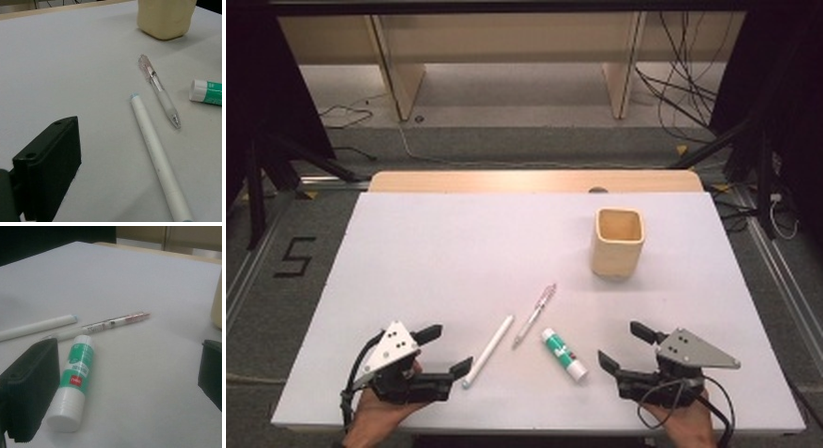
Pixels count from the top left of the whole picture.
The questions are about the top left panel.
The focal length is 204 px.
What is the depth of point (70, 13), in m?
0.429
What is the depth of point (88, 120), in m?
0.202
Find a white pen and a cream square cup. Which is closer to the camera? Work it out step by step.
White pen: pixel (157, 156), depth ≈ 17.2 cm
Cream square cup: pixel (165, 17), depth ≈ 34.1 cm
Comparison: 17.2 < 34.1
Closer to the camera: white pen
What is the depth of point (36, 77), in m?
0.245
